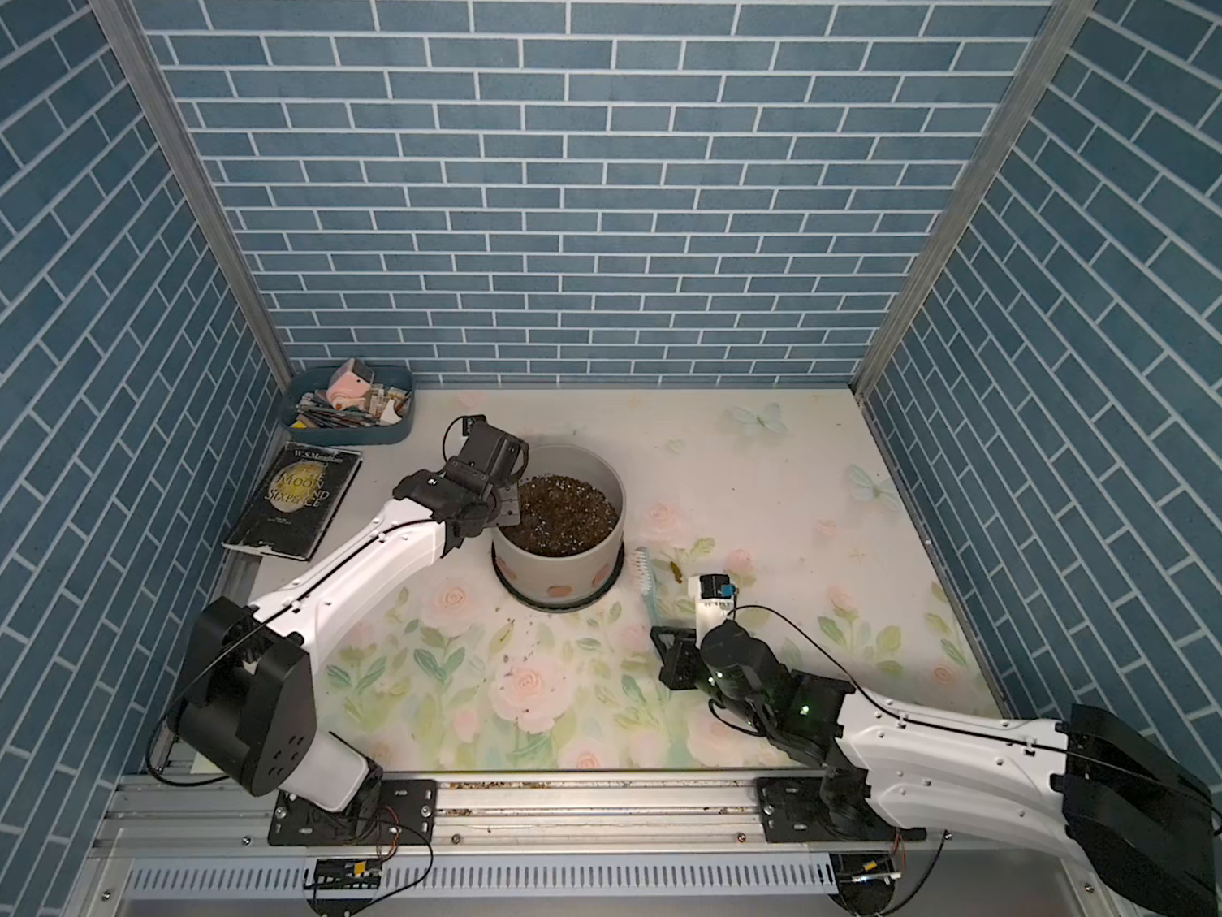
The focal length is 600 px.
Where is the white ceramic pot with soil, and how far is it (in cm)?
(569, 543), 88.5 cm
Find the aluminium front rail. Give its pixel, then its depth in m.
(613, 841), 0.741 m
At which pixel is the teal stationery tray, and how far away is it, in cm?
(326, 407), 114.8 cm
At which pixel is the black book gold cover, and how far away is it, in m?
(291, 510), 1.019 m
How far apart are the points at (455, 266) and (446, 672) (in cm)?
66.9
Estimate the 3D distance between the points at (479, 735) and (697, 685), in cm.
30.8
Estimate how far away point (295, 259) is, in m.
1.046
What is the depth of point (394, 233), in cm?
101.7
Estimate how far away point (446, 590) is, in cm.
94.8
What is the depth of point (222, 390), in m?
1.019
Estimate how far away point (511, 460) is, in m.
0.685
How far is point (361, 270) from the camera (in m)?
1.063
